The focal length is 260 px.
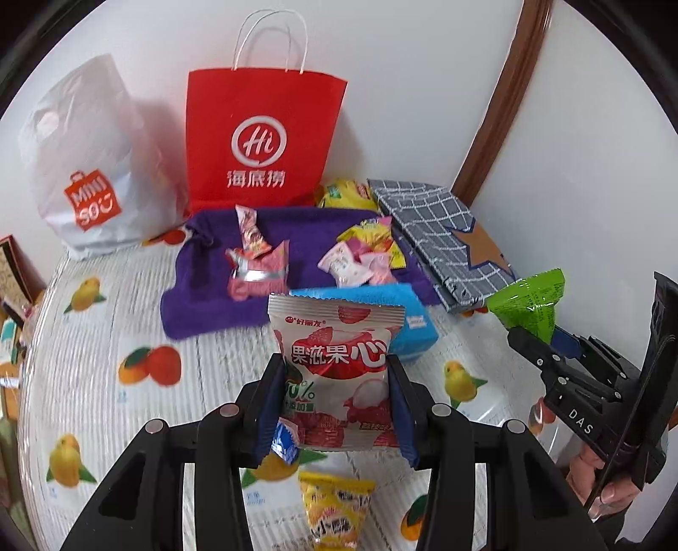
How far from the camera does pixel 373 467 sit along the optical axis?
210mm

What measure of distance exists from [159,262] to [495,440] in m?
0.424

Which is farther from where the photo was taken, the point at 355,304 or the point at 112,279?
the point at 112,279

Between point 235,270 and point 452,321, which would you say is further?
point 452,321

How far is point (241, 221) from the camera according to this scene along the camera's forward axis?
0.365 metres

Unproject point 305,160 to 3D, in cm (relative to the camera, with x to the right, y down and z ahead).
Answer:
(-4.6, -21.6, 37.7)

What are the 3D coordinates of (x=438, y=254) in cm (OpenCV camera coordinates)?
(17.6, -6.8, 40.9)

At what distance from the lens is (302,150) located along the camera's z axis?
361 millimetres

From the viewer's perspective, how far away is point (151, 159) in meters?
0.281

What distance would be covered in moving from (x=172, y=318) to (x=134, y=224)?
199mm

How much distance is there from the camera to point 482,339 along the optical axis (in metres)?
0.363

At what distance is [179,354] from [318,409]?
22.4 centimetres

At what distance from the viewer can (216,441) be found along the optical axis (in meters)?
0.060

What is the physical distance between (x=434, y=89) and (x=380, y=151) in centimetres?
20.7

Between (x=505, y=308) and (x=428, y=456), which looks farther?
(x=505, y=308)

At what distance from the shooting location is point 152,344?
245mm

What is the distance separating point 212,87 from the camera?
0.769 ft

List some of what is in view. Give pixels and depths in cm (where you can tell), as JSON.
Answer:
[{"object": "purple towel", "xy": [212, 293], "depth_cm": 29.8}, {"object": "worktop", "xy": [93, 365]}, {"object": "yellow snack bag", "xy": [335, 505], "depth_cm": 15.3}, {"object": "red-and-white lychee snack pouch", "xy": [339, 365], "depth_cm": 10.4}]
